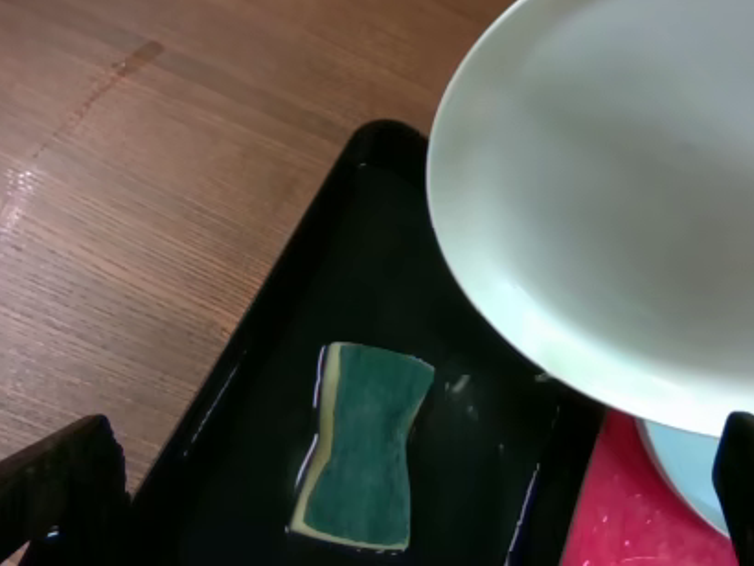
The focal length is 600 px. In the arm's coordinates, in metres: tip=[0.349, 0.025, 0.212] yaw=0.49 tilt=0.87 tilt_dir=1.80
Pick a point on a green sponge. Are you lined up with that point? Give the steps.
Green sponge: at (352, 511)
Where the gripper would land if it went straight down: (284, 464)
Gap right in the image ≈ 0.034 m
Gap up in the image ≈ -0.021 m
Image right, in the arm's axes = (cos(yaw), sin(yaw)) = (cos(0.49), sin(0.49)) = (0.882, 0.471)
Image up, in the arm's axes = (-sin(yaw), cos(yaw)) = (-0.471, 0.882)
Move = gap right · image right + gap up · image up = 0.034 · (0.882, 0.471) + (-0.021) · (-0.471, 0.882) = (0.040, -0.003) m
Goal = tip + move = (0.349, 0.025) + (0.040, -0.003) = (0.389, 0.022) m
Length of the move = √(0.040² + (-0.003)²) = 0.040 m
Lined up (within 0.02 m)? 0.040 ≥ 0.02, so no
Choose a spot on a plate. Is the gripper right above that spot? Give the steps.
Plate: at (719, 169)
Where the gripper would land if it went straight down: (284, 464)
Gap right in the image ≈ 0.107 m
Gap up in the image ≈ 0.084 m
Image right, in the arm's axes = (cos(yaw), sin(yaw)) = (cos(0.49), sin(0.49)) = (0.882, 0.471)
Image up, in the arm's axes = (-sin(yaw), cos(yaw)) = (-0.471, 0.882)
Move = gap right · image right + gap up · image up = 0.107 · (0.882, 0.471) + 0.084 · (-0.471, 0.882) = (0.055, 0.124) m
Goal = tip + move = (0.349, 0.025) + (0.055, 0.124) = (0.404, 0.149) m
Length of the move = √(0.055² + 0.124²) = 0.136 m
Lined up (within 0.02 m)? 0.136 ≥ 0.02, so no
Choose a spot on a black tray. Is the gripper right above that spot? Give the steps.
Black tray: at (359, 287)
Where the gripper would land if it went straight down: (284, 464)
Gap right in the image ≈ 0.032 m
Gap up in the image ≈ 0.093 m
Image right, in the arm's axes = (cos(yaw), sin(yaw)) = (cos(0.49), sin(0.49)) = (0.882, 0.471)
Image up, in the arm's axes = (-sin(yaw), cos(yaw)) = (-0.471, 0.882)
Move = gap right · image right + gap up · image up = 0.032 · (0.882, 0.471) + 0.093 · (-0.471, 0.882) = (-0.016, 0.097) m
Goal = tip + move = (0.349, 0.025) + (-0.016, 0.097) = (0.333, 0.122) m
Length of the move = √((-0.016)² + 0.097²) = 0.098 m
Lined up (within 0.02 m)? 0.098 ≥ 0.02, so no
